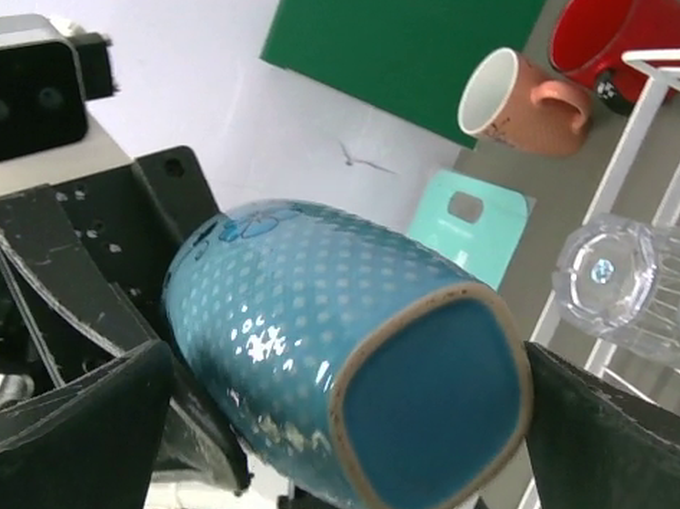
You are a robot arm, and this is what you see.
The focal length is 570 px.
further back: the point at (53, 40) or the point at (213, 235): The point at (53, 40)
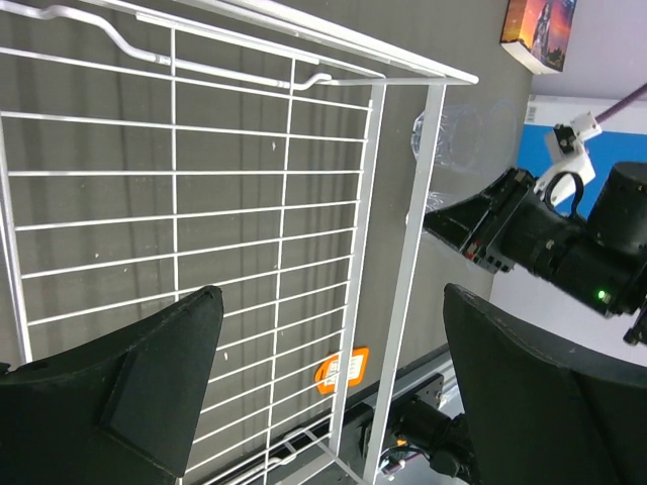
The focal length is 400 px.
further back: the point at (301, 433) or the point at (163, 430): The point at (301, 433)
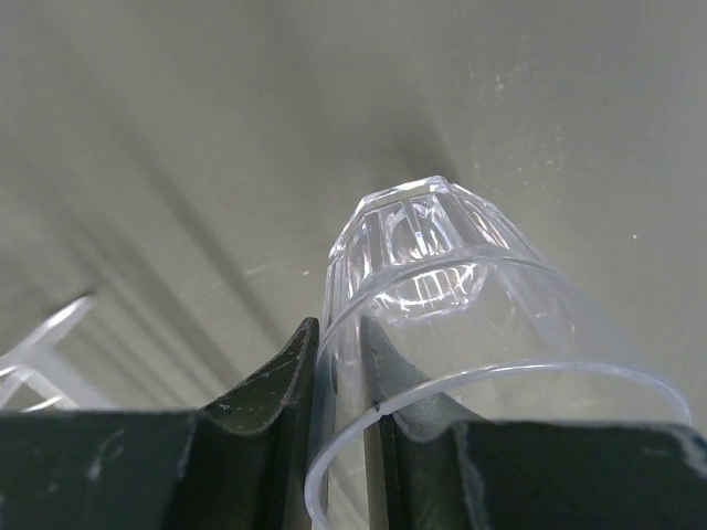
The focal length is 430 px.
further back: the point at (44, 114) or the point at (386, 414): The point at (44, 114)
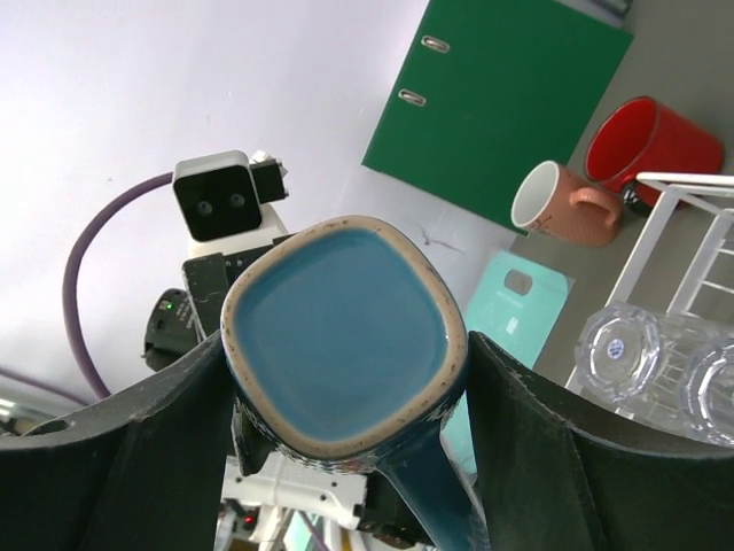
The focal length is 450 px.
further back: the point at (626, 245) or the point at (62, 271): The point at (62, 271)
